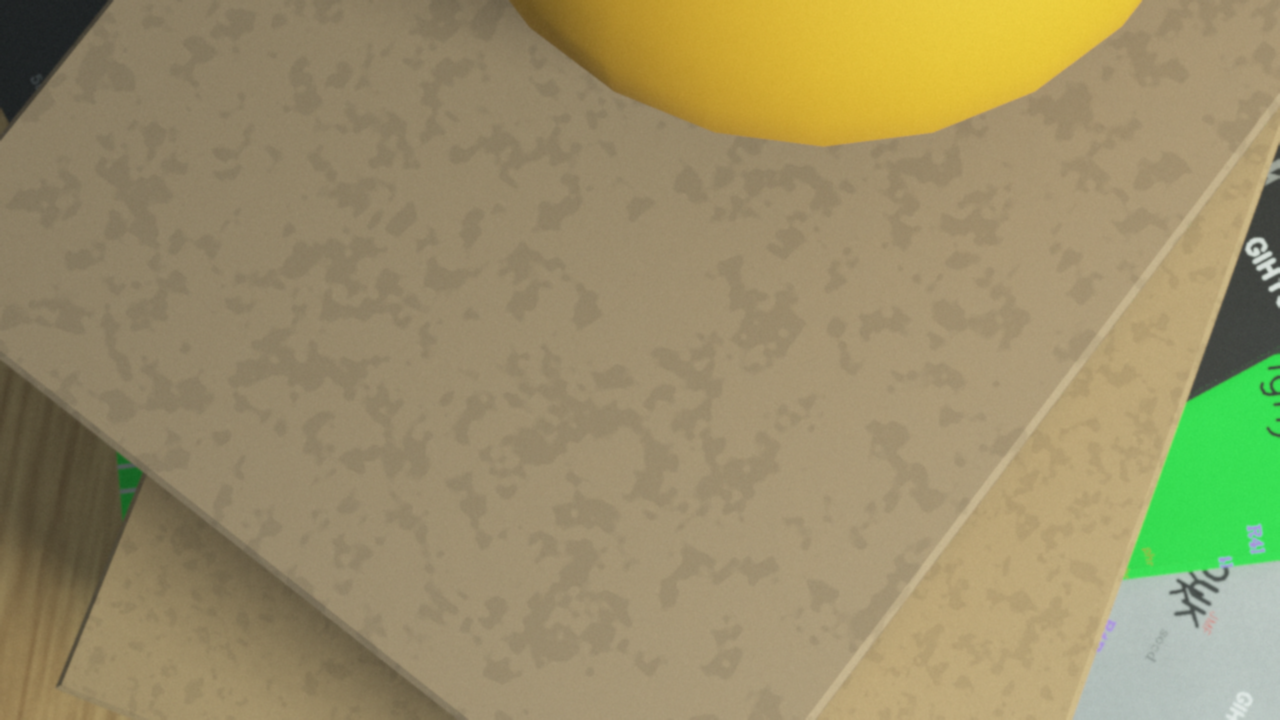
I need the actual distance from the point at (690, 412) to the point at (236, 181), not the on-screen one. Use centimeters. A rough figure will do.
~6 cm
Next, the distance between the point at (302, 586) and the point at (1107, 600). Use centimeters. A rough figure will do.
~10 cm
I'm trying to tell which is farther from the camera, the point at (1010, 62) or the point at (236, 181).
the point at (236, 181)
Need the closer of the point at (111, 457) and the point at (473, 565) to the camera.
the point at (473, 565)
If I'm looking through this camera, how far away is the point at (1107, 600), in centimeters? A rough figure will do.
~32 cm
